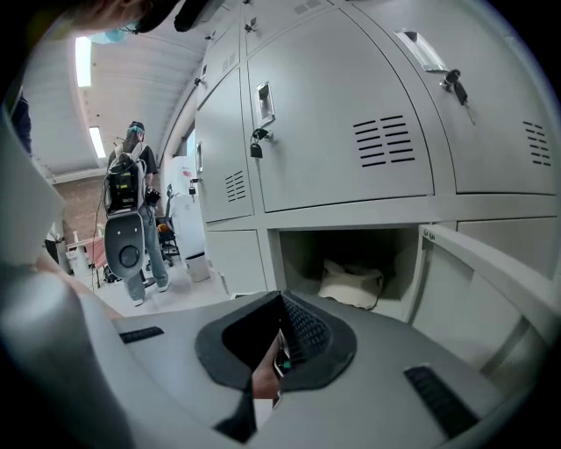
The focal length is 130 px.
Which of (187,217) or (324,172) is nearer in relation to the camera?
(324,172)

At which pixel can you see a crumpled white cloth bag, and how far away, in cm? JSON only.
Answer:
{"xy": [351, 282], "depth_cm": 27.2}

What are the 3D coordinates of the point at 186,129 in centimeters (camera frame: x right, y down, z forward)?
(-189.6, -187.8, 196.1)

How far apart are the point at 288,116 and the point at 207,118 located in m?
0.325

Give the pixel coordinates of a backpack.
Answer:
(131, 207)

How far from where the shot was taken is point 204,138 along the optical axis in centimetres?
33.8

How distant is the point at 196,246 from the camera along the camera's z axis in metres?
1.190

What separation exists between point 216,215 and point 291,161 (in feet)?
0.867

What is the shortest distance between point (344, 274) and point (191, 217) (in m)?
1.399

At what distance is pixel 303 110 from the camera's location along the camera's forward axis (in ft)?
0.540

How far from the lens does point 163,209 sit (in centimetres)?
275.4

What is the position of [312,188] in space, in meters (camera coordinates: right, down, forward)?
(0.044, -0.050, 0.184)

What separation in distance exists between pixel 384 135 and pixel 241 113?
0.924 ft

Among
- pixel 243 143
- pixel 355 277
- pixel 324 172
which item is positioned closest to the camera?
pixel 324 172

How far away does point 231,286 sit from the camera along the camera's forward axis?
383 mm

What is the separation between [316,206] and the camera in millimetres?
188

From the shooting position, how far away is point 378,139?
121mm

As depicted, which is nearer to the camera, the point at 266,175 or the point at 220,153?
the point at 266,175

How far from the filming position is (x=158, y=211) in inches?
107.71

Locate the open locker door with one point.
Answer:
(492, 271)
